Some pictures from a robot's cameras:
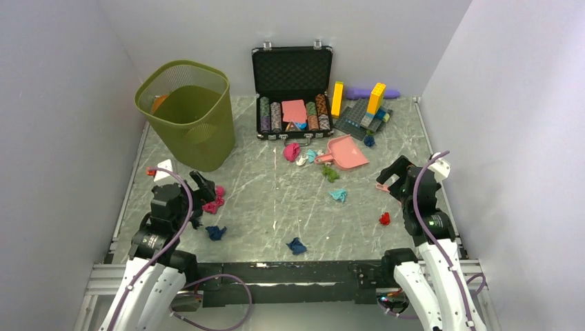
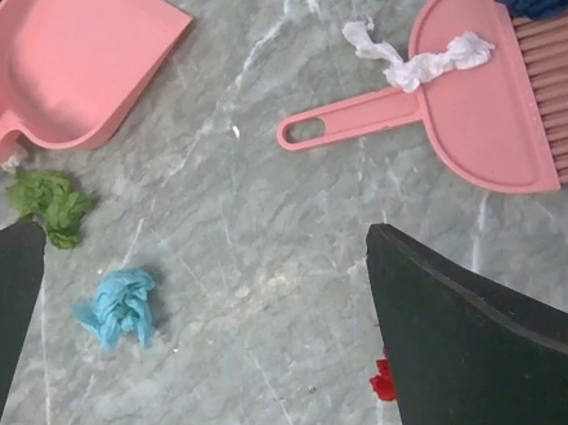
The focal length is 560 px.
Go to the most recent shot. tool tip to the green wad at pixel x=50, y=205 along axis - 13.8 centimeters.
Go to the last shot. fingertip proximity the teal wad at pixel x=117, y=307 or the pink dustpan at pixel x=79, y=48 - The teal wad.
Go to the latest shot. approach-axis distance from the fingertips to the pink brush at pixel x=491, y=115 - 11.8 centimeters.
